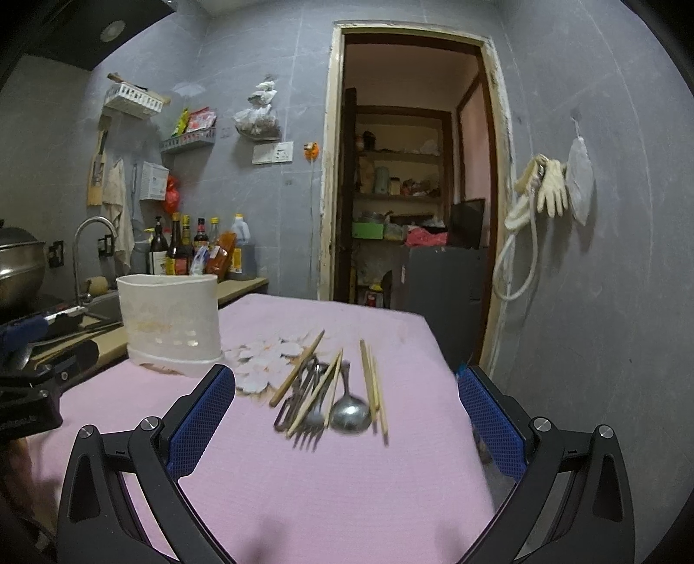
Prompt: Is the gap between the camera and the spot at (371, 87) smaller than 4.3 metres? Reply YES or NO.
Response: YES

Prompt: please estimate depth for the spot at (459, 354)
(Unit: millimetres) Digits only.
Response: 1402

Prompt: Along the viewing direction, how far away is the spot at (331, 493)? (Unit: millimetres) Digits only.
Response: 159

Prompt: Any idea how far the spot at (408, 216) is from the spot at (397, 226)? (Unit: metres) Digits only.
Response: 0.134

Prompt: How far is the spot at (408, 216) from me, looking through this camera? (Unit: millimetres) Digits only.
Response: 2139

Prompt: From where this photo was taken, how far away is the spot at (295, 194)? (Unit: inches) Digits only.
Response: 38.2

